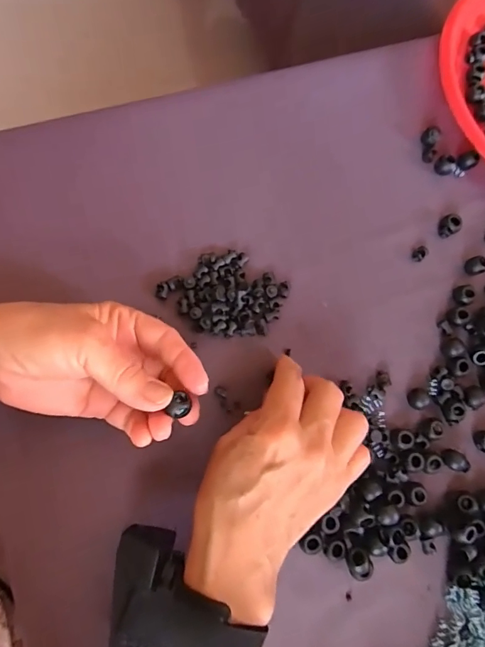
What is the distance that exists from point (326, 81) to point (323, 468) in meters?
0.31

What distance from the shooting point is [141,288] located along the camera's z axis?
1.017 feet

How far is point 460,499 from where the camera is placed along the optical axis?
0.30m

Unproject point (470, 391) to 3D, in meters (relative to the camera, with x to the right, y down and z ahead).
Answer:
(0.166, 0.050, 0.315)

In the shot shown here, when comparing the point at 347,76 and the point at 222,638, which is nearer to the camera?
the point at 222,638

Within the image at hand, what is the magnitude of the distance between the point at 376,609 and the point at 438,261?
0.25 meters

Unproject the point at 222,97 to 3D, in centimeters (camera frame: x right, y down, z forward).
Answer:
(-1.6, -18.2, 34.6)

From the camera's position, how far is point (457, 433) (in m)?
0.31

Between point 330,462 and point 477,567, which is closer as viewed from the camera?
point 330,462

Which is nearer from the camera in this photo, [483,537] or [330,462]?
[330,462]

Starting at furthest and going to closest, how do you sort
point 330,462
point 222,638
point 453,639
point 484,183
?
point 484,183 > point 453,639 > point 330,462 > point 222,638

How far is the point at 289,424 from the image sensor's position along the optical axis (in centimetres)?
23.1

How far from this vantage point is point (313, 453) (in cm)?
23.3

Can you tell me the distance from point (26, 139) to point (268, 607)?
353 mm

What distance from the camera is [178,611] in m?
0.20

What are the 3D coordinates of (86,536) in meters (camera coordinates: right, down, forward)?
(-0.105, 0.144, 0.291)

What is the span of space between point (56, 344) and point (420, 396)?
243mm

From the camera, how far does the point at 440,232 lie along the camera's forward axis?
1.119 ft

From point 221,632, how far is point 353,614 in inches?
4.91

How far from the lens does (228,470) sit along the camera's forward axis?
232 millimetres

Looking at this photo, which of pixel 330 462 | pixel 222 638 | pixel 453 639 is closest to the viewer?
pixel 222 638

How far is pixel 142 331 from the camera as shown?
25.8cm
